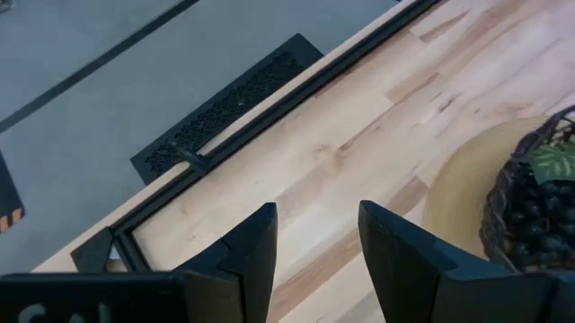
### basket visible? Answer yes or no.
Yes.

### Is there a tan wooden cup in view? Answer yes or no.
No.

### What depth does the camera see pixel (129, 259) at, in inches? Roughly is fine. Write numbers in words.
Sixteen inches.

